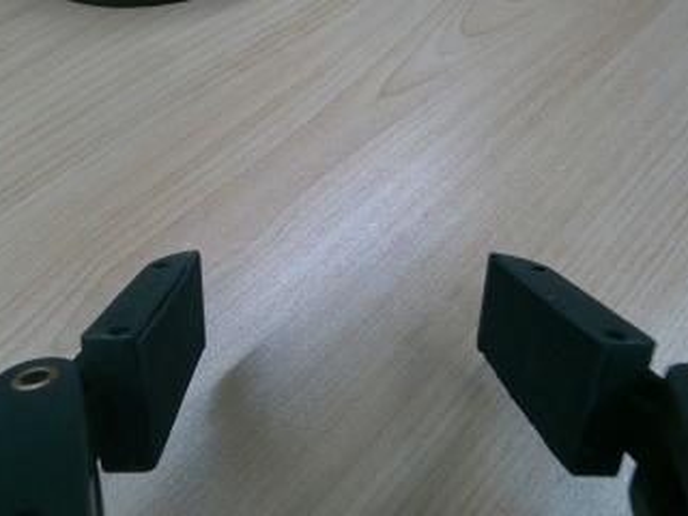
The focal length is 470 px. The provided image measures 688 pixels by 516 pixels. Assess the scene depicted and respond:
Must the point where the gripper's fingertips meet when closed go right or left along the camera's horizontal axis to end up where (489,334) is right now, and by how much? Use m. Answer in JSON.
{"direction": "right", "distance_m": 0.032}

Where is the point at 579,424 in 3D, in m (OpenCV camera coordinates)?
(0.035, 0.025, 0.072)

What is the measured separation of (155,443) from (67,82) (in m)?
0.158

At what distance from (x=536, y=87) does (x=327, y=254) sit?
97 mm

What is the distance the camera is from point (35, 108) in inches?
6.33

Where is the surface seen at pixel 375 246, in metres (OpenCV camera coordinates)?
(0.008, -0.003, 0.131)

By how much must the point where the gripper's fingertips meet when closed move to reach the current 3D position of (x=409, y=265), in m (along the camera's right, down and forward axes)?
(0.019, -0.006, 0.014)

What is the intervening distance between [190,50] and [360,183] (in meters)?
0.095

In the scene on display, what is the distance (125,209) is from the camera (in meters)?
0.137

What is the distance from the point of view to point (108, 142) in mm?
152

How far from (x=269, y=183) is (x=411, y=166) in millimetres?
44

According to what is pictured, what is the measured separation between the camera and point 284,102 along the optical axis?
16.2cm

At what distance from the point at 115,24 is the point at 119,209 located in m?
0.102

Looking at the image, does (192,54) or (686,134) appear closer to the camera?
(686,134)

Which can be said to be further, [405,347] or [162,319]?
[405,347]

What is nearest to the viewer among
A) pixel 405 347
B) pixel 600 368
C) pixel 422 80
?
pixel 600 368

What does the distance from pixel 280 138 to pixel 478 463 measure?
109 mm

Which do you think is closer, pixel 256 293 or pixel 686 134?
pixel 256 293

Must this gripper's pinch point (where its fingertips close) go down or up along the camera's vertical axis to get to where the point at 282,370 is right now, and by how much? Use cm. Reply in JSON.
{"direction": "down", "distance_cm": 2.0}

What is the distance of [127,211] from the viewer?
137 millimetres

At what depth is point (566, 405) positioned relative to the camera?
2.95 inches

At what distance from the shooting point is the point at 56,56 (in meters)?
0.177

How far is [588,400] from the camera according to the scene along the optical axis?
7.1 centimetres

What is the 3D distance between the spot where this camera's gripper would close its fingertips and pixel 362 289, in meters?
0.012

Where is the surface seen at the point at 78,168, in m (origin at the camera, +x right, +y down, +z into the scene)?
(-0.088, -0.030, 0.146)

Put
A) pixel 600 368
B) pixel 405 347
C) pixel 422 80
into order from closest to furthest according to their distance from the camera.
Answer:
pixel 600 368
pixel 405 347
pixel 422 80

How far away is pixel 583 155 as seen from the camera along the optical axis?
14.9 cm
